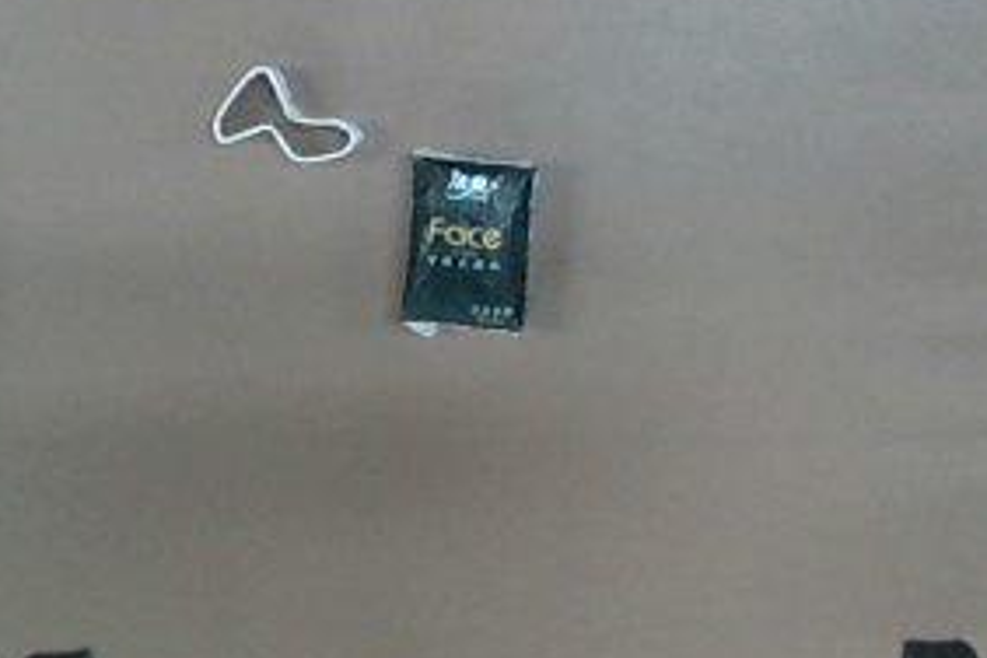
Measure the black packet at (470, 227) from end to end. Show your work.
Physical size ≈ 7.2 cm
Edges: (462, 327), (477, 160)
Apparent size = √((477 - 462)² + (327 - 160)²) = 168 px
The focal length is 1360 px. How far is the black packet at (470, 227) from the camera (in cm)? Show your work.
Depth = focal length × physical size / apparent size = 1360 × 7.2 / 168 = 58.3 cm
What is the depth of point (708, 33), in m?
0.596
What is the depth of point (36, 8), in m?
0.600
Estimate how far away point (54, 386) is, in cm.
61.2
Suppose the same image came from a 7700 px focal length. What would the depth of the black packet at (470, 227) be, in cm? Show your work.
Depth = focal length × physical size / apparent size = 7700 × 7.2 / 168 = 330.0 cm
